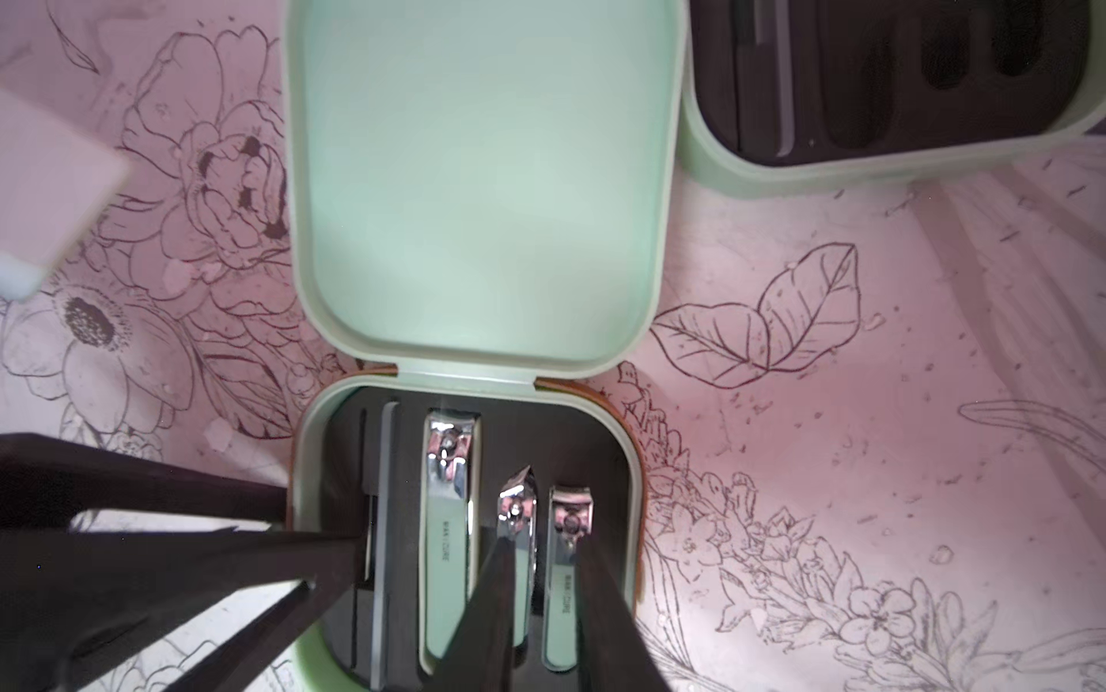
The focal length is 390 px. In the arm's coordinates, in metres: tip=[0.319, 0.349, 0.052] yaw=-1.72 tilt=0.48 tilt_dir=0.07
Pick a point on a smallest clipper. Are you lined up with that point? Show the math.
Smallest clipper: pixel (569, 509)
Going straight down, the gripper lands at: (555, 517)
Gap right in the image ~ 0.005 m
Gap up in the image ~ 0.003 m
Image right, in the arm's axes = (cos(yaw), sin(yaw)) = (cos(-1.72), sin(-1.72)) = (-0.149, -0.989)
Image up, in the arm's axes = (-sin(yaw), cos(yaw)) = (0.989, -0.149)
Move = gap right * image right + gap up * image up = 0.005 * (-0.149, -0.989) + 0.003 * (0.989, -0.149) = (0.002, -0.005) m
New position = tip + move = (0.319, 0.349) + (0.002, -0.005) = (0.321, 0.344) m
Distance to move = sqrt(0.002**2 + (-0.005)**2) = 0.005 m
Lined up (within 0.02 m)? 0.005 < 0.02, so yes
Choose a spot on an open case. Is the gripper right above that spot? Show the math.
Open case: pixel (479, 180)
Going straight down, the gripper lands at: (555, 517)
Gap right in the image ~ -0.021 m
Gap up in the image ~ 0.092 m
Image right, in the arm's axes = (cos(yaw), sin(yaw)) = (cos(-1.72), sin(-1.72)) = (-0.149, -0.989)
Image up, in the arm's axes = (-sin(yaw), cos(yaw)) = (0.989, -0.149)
Move = gap right * image right + gap up * image up = -0.021 * (-0.149, -0.989) + 0.092 * (0.989, -0.149) = (0.094, 0.007) m
New position = tip + move = (0.319, 0.349) + (0.094, 0.007) = (0.413, 0.356) m
Distance to move = sqrt(0.094**2 + 0.007**2) = 0.094 m
Lined up (within 0.02 m)? 0.094 >= 0.02, so no
